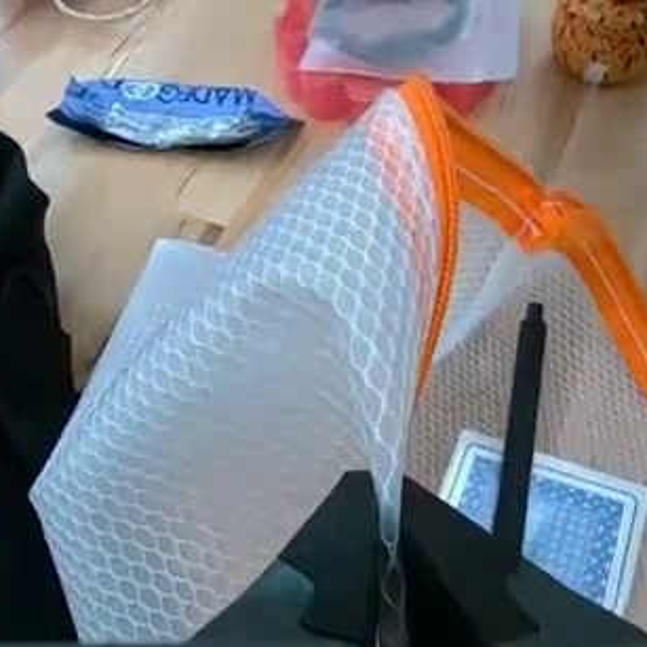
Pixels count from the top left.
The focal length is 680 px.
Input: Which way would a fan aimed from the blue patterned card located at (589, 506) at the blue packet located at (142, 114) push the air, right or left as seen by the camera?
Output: left
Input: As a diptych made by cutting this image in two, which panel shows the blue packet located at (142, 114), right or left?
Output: left
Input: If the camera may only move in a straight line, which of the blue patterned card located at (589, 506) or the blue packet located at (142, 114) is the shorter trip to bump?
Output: the blue patterned card
